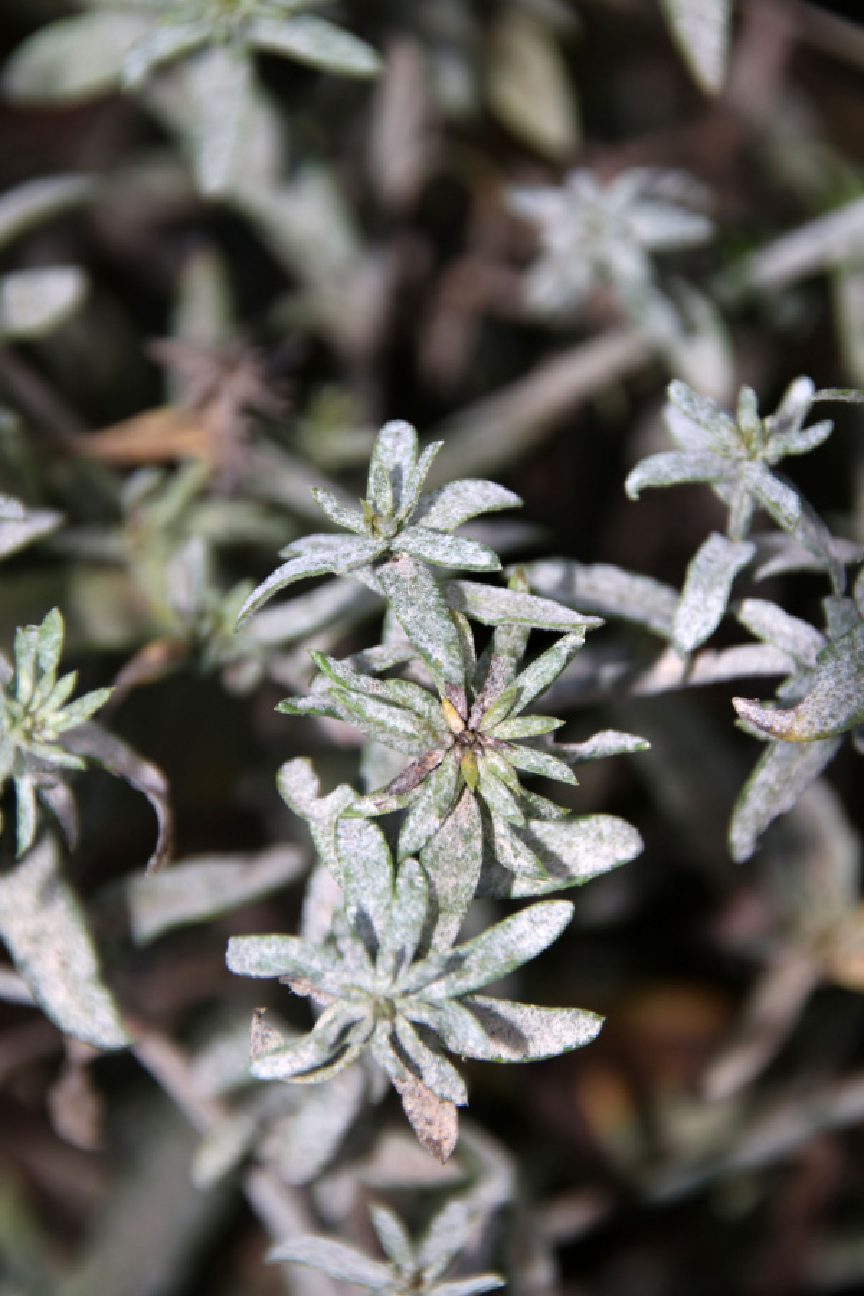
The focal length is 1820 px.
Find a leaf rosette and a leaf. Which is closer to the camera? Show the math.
Leaf rosette: at (408, 990), depth ≈ 16.9 cm
Leaf: at (208, 889), depth ≈ 20.8 cm
Depths: 16.9 < 20.8
Closer: leaf rosette
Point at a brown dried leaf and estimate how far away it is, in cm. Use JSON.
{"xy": [429, 1116], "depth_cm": 17.1}
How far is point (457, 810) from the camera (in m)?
0.170
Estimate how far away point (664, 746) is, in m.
0.250
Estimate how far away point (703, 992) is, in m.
0.278
